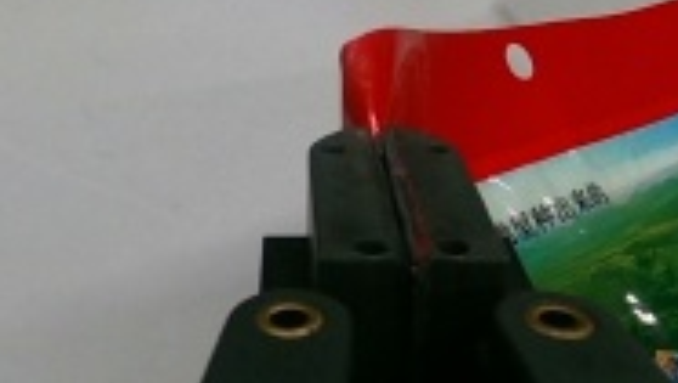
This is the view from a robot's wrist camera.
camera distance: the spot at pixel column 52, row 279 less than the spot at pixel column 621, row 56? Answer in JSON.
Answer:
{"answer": false}
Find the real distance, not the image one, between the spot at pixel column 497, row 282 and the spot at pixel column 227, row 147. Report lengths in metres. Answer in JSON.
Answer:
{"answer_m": 0.194}
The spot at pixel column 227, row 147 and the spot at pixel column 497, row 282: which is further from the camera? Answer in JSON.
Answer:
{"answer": "spot at pixel column 227, row 147"}
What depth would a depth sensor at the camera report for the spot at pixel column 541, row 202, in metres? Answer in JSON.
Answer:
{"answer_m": 0.161}
